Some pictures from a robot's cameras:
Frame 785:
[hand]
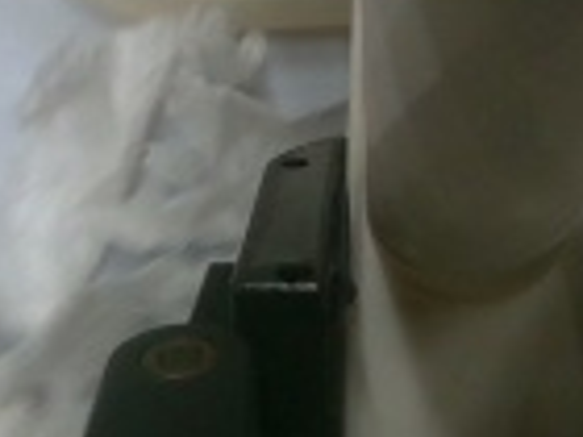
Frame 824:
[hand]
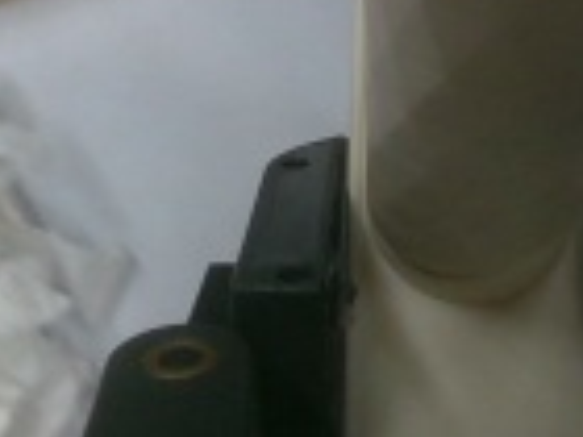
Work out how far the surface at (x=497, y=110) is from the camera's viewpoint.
Roughly 6.0 cm.
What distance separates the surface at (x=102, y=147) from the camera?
Roughly 22.2 cm.
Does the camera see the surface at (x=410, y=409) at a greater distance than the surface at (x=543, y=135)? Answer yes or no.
Yes.
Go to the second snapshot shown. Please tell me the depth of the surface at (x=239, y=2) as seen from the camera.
Roughly 24.4 cm.
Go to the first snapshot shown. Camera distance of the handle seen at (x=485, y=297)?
Roughly 8.6 cm.
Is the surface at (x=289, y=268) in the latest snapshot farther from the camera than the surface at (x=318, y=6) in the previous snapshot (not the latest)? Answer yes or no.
No.
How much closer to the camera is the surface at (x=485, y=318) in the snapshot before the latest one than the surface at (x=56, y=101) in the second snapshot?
14.1 cm.
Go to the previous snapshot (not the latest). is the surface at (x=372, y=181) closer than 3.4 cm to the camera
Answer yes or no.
No.
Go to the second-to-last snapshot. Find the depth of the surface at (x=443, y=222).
Roughly 7.6 cm.
